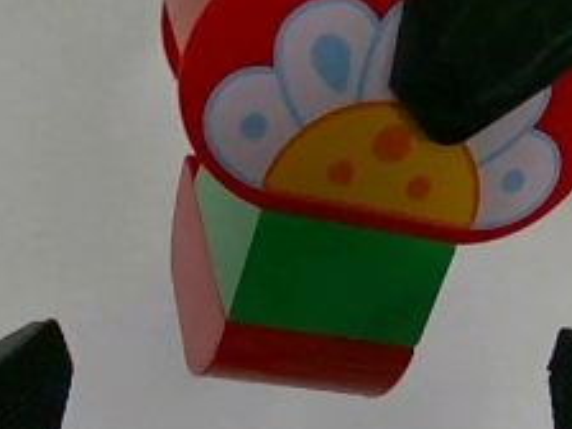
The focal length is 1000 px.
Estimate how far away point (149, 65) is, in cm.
36.4
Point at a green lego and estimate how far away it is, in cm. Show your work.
Pixel: (305, 274)
Opposite edges: (209, 241), (429, 308)
Span in pixels = sqrt((429 - 209)^2 + (308 - 241)^2) = 230 px
Real span: about 3.5 cm
Depth = focal length * real span / span in pixels = 1000 * 3.5 / 230 = 15.2 cm
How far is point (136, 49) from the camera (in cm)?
36.3
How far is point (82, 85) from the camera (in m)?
0.354
